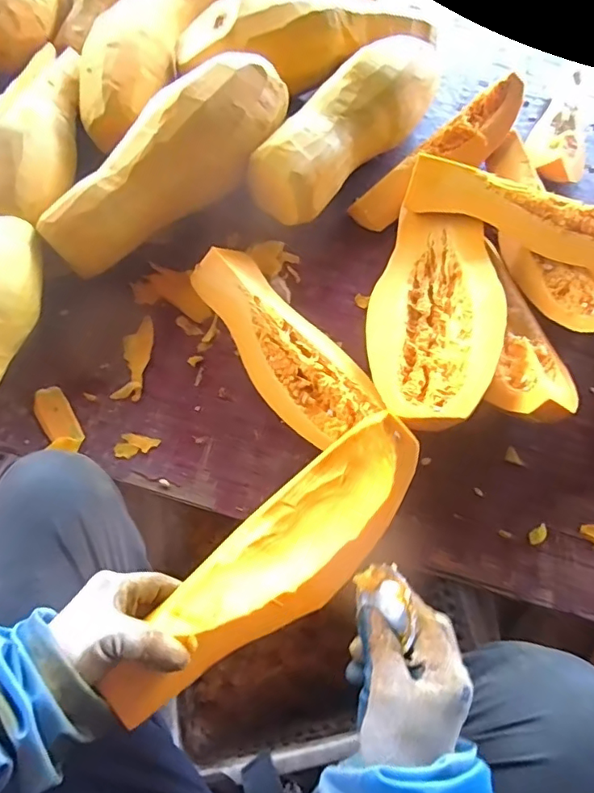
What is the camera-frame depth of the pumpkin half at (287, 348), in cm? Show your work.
Edges: (194, 268), (353, 426)
Real size parallel to the image plane ~ 26.3 cm
Size in the image = sqrt((353 - 194)**2 + (426 - 268)**2) = 224 px
Focal length ~ 520 px
Distance from the camera = focal length * real size / size in the image = 520 * 26.3 / 224 = 61.1 cm
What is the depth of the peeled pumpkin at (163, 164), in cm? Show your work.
Edges: (70, 267), (272, 65)
Real size parallel to the image plane ~ 35.8 cm
Size in the image = sqrt((272 - 70)**2 + (267 - 65)**2) = 286 px
Distance from the camera = focal length * real size / size in the image = 520 * 35.8 / 286 = 65.1 cm
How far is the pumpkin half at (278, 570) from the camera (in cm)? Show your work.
Edges: (413, 435), (123, 725)
Real size parallel to the image plane ~ 34.8 cm
Size in the image = sqrt((413 - 123)**2 + (725 - 435)**2) = 410 px
Distance from the camera = focal length * real size / size in the image = 520 * 34.8 / 410 = 44.1 cm
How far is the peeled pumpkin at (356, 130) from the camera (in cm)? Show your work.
Edges: (262, 210), (431, 44)
Real size parallel to the image plane ~ 31.7 cm
Size in the image = sqrt((431 - 262)**2 + (210 - 44)**2) = 237 px
Distance from the camera = focal length * real size / size in the image = 520 * 31.7 / 237 = 69.6 cm
